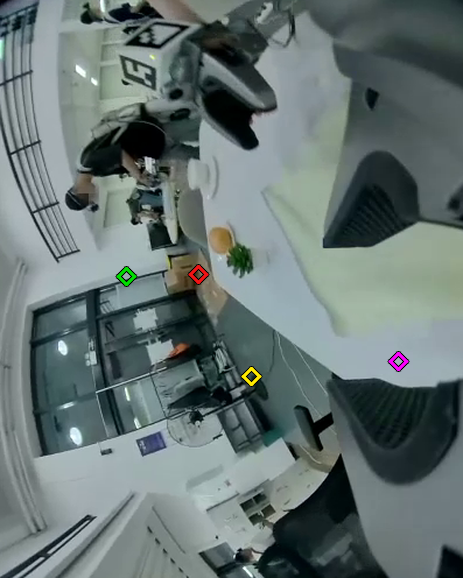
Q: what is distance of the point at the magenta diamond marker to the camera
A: 17 cm
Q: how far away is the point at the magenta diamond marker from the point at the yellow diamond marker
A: 270 cm
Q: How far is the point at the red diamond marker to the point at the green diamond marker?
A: 192 cm
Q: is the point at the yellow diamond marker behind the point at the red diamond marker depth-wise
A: No
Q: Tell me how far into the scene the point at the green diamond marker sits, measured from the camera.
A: 406 cm
